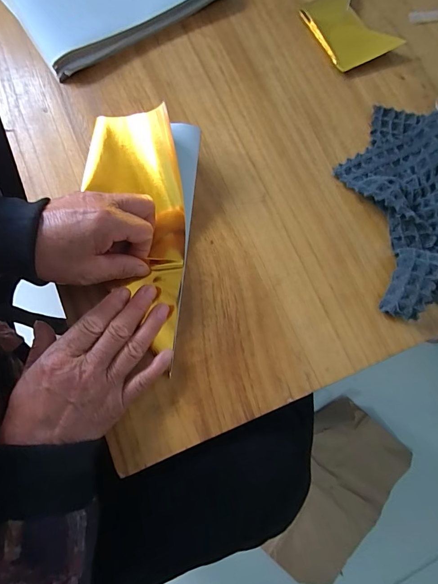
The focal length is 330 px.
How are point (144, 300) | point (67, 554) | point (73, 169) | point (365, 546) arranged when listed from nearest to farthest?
point (67, 554) → point (144, 300) → point (73, 169) → point (365, 546)

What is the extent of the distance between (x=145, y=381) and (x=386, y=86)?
1.265ft

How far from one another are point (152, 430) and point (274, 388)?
11.0cm

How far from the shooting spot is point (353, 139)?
32.9 centimetres

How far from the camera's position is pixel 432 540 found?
2.129ft

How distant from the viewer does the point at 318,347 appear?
291 millimetres

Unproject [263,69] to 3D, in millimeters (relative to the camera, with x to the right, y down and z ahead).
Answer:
(49, -240, 348)

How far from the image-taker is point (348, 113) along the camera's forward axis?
1.107 feet

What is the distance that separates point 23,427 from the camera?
0.767 feet

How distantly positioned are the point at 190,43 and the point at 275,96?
112mm

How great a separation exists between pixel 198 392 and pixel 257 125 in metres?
0.270

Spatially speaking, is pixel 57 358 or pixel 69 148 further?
pixel 69 148

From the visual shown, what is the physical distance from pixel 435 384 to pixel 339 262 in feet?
1.931

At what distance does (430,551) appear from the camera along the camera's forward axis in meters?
0.647

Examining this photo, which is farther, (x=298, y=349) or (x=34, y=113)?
(x=34, y=113)

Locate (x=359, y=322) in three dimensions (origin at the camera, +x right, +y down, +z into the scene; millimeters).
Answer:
(128, 28, 295)

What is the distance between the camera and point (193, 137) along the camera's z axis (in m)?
0.330

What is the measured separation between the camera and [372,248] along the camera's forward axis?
0.309m

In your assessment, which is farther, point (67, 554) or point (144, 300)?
point (144, 300)

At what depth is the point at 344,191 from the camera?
0.319m

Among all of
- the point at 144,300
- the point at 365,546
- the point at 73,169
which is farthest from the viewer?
the point at 365,546

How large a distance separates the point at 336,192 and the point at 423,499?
0.703 meters

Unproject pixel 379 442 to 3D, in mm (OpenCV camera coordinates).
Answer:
(339, 316, 687)
